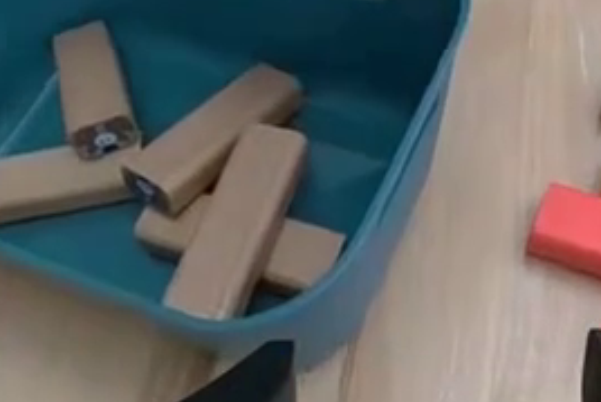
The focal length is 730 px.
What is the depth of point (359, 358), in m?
0.246
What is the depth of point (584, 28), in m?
0.300
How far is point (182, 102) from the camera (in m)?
0.303
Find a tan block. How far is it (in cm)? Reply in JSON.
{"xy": [173, 169], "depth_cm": 25.7}
